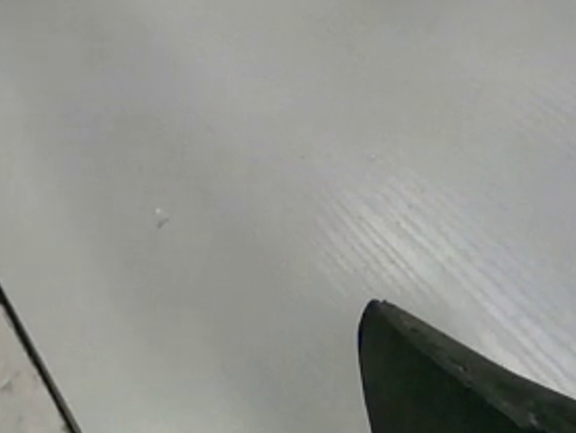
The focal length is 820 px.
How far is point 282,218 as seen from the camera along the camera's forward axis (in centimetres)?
40.2

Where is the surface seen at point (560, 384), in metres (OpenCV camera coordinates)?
(0.103, 0.064, 0.333)

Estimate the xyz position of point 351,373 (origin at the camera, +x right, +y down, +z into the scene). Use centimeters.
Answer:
(2.6, 6.7, 35.8)

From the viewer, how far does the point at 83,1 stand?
0.52 metres

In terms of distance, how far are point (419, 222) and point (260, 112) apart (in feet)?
0.35

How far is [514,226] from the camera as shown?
36.6cm

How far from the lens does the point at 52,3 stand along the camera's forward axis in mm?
526

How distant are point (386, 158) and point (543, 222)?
7.6 cm

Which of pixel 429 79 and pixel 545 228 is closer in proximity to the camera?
pixel 545 228

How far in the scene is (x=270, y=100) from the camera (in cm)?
43.5

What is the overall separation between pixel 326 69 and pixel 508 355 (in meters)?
0.17

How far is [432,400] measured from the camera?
115 millimetres

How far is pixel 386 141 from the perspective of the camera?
40.3cm

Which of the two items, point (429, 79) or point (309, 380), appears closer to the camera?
point (309, 380)

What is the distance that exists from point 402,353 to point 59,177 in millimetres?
365

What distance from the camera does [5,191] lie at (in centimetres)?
46.7

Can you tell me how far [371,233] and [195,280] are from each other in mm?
88

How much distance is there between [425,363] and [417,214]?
0.880ft

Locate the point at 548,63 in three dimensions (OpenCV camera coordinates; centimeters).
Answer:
(11.6, -7.0, 39.6)

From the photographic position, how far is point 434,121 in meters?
0.40

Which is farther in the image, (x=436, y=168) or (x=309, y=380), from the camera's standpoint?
(x=436, y=168)
